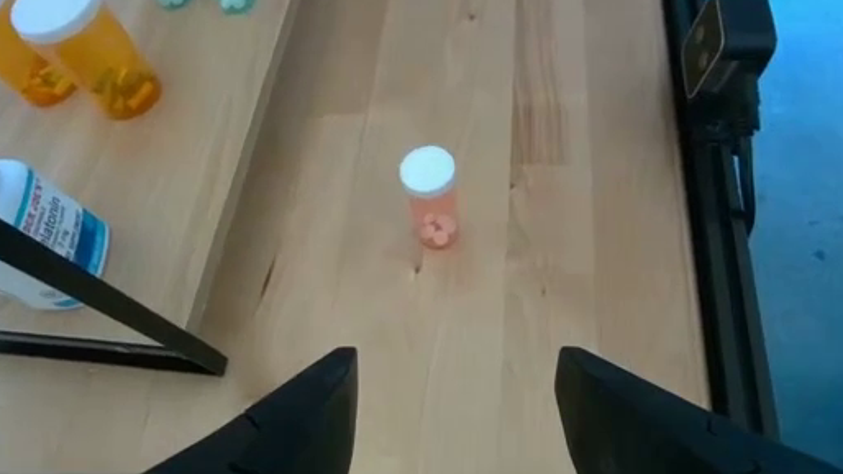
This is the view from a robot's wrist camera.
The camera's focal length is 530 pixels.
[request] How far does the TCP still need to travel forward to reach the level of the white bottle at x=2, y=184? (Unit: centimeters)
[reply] 12.4 cm.
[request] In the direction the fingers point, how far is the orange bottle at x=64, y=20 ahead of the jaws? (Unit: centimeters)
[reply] 19.2 cm.
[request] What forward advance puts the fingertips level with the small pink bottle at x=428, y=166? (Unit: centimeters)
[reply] 16.1 cm.
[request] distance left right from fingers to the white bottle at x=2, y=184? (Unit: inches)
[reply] Left by 7.1 in.
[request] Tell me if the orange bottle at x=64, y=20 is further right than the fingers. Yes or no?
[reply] No.
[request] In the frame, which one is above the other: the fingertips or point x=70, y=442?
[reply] The fingertips.
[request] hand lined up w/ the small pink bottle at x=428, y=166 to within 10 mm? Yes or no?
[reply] No.
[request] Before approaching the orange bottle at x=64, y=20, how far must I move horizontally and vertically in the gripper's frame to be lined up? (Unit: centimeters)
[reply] Left by 18.0 cm, then up by 9.0 cm.
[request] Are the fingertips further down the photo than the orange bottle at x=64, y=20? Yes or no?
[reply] Yes.
